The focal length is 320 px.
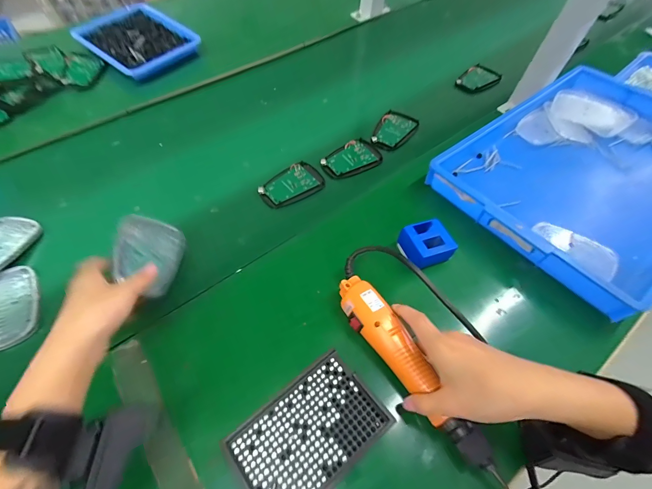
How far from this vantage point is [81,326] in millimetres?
248

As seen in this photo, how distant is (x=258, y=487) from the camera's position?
27.5cm

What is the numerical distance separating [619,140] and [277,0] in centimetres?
103.0

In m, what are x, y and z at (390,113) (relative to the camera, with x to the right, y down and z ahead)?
(0.118, -0.239, 0.594)

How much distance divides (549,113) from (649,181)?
18.0 cm

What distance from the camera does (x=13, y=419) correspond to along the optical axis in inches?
7.55

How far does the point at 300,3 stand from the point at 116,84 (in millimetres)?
715

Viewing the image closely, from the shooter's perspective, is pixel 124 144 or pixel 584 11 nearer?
pixel 584 11

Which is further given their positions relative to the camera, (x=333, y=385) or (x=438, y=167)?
(x=438, y=167)

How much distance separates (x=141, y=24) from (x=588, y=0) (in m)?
0.82

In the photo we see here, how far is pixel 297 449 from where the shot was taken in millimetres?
293

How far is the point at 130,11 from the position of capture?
28.16 inches

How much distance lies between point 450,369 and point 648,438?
0.13 meters

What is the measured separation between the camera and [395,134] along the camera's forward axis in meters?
0.57

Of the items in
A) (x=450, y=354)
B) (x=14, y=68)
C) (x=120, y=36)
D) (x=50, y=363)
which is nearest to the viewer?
(x=50, y=363)

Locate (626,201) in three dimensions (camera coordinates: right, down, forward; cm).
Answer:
(44.7, -6.4, 49.7)

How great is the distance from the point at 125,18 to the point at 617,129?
0.99m

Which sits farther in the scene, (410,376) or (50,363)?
(410,376)

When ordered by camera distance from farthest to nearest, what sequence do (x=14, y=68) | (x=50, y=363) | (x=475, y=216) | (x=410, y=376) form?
(x=14, y=68), (x=475, y=216), (x=410, y=376), (x=50, y=363)

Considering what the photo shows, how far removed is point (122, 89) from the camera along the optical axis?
2.050 ft

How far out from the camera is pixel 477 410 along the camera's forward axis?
260mm

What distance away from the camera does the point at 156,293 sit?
0.36 m

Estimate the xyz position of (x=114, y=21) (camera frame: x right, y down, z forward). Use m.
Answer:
(-0.469, -0.493, 0.695)
